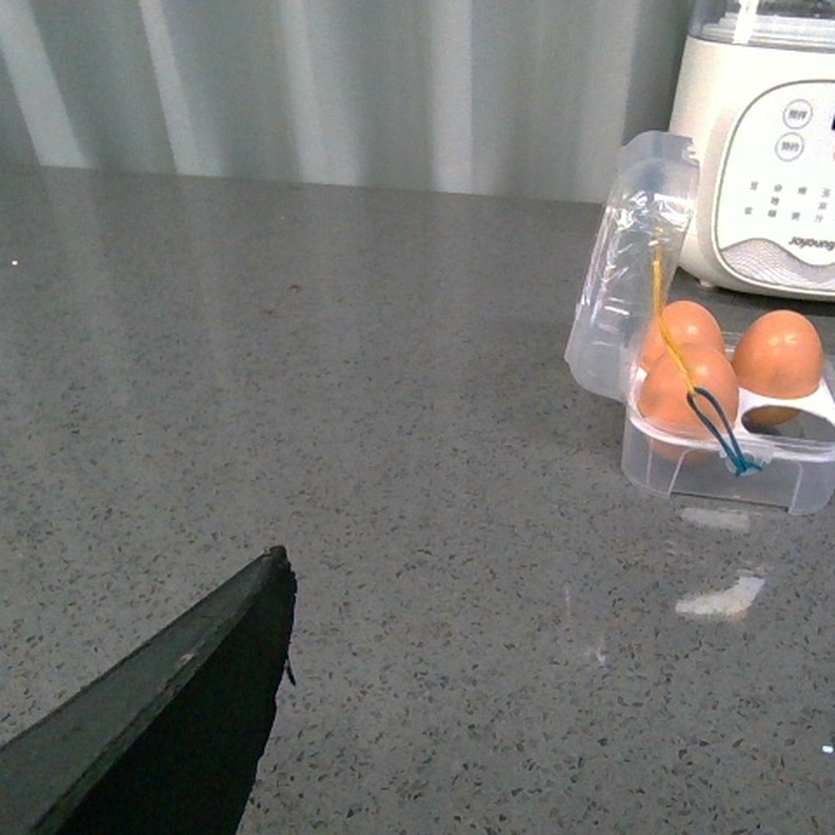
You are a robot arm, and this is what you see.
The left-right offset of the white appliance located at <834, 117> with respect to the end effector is 19 centimetres right.
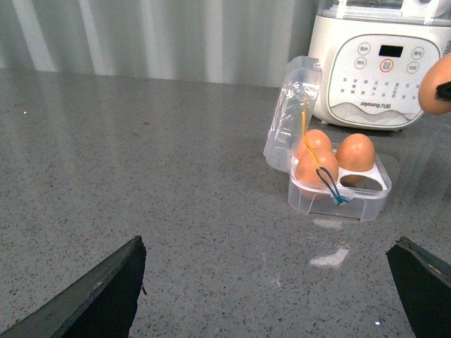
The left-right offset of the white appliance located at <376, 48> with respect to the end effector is 19 centimetres right.
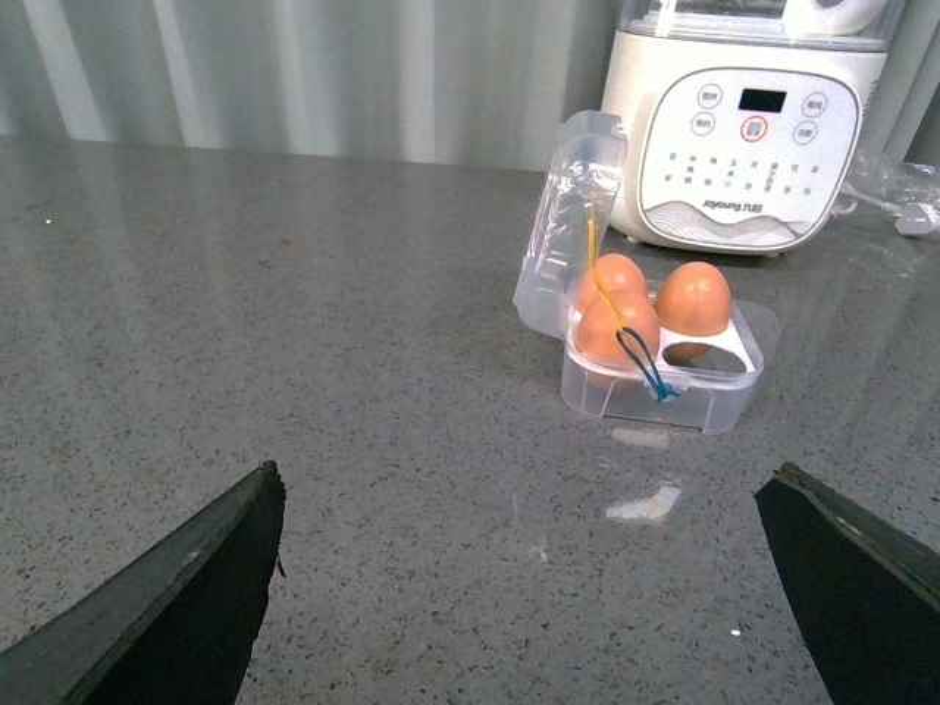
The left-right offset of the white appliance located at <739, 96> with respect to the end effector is 19 centimetres right.
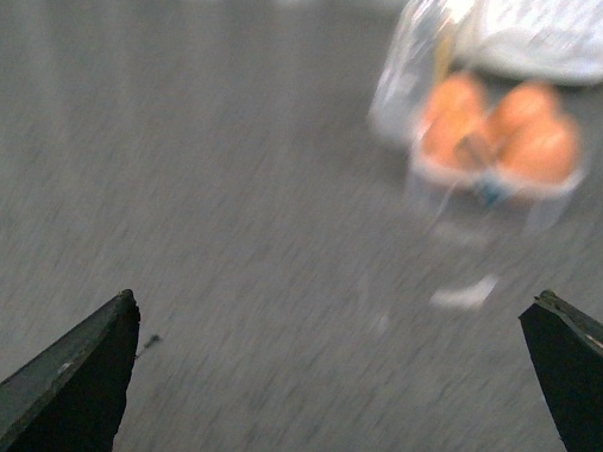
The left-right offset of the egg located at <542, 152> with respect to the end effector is 14 centimetres right.
